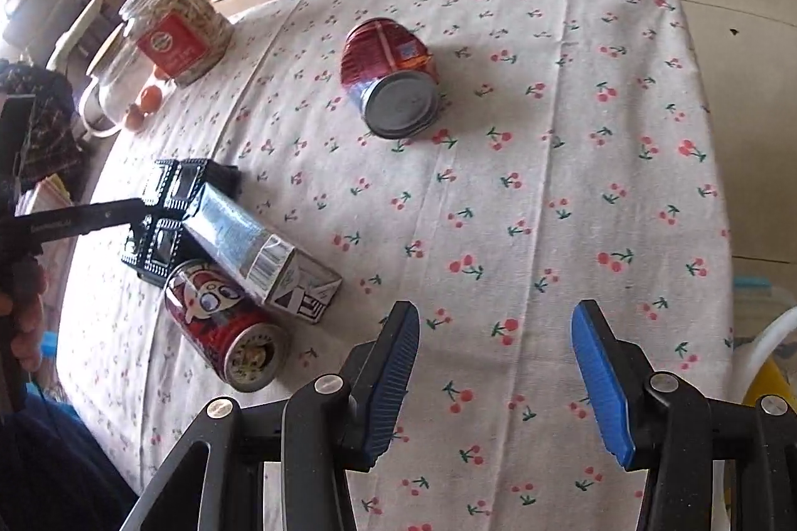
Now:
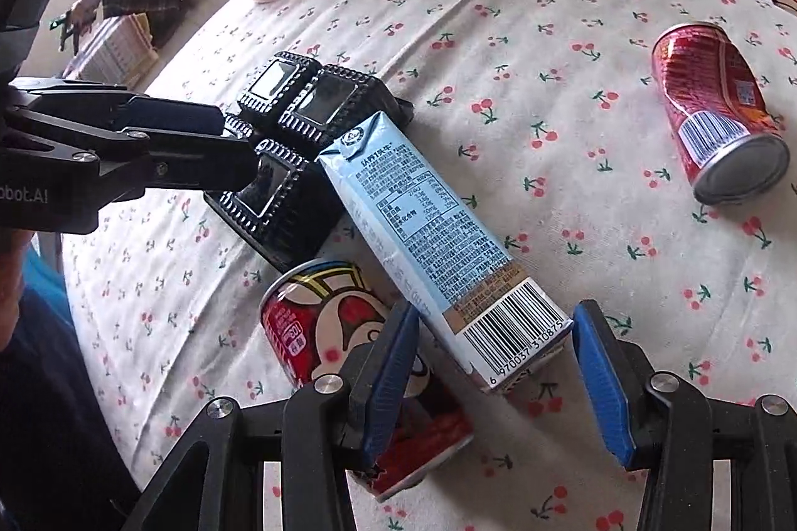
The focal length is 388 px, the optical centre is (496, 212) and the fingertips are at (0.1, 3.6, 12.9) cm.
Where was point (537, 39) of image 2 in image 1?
[294, 84]
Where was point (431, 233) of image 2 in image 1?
[229, 233]
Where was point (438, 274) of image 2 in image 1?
[234, 252]
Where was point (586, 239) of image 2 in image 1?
[327, 196]
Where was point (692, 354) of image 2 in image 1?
[405, 240]
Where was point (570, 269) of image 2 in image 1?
[320, 218]
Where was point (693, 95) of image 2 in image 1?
[362, 74]
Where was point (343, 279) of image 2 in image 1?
[197, 267]
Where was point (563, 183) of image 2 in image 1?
[312, 169]
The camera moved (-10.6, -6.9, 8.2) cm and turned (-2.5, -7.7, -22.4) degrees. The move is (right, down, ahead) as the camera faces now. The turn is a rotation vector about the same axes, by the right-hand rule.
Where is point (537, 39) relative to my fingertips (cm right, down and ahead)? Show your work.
Same point in image 1: (294, 84)
Lens distortion: too large to triangulate
Depth by eye ≈ 22.5 cm
Right of the camera ≈ 2.6 cm
Down from the camera ≈ -10.8 cm
From the fingertips = (right, down, depth) - fingertips = (2.6, -10.8, 22.5) - (0.1, 3.6, 12.9) = (2.5, -14.4, 9.6) cm
Would the fingertips close on that exact spot? no
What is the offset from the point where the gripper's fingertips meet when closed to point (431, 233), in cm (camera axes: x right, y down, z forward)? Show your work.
Same point in image 1: (229, 233)
Lens distortion: too large to triangulate
Depth by eye ≈ 12.7 cm
Right of the camera = (x - centre x) · depth / focal length = (431 - 496) · 12.7 / 388 = -2.1 cm
Down from the camera = (y - centre y) · depth / focal length = (233 - 212) · 12.7 / 388 = 0.7 cm
From the fingertips = (right, down, depth) - fingertips = (-2.1, 0.7, 12.7) - (0.1, 3.6, 12.9) = (-2.2, -2.9, -0.2) cm
Would the fingertips close on that exact spot? no
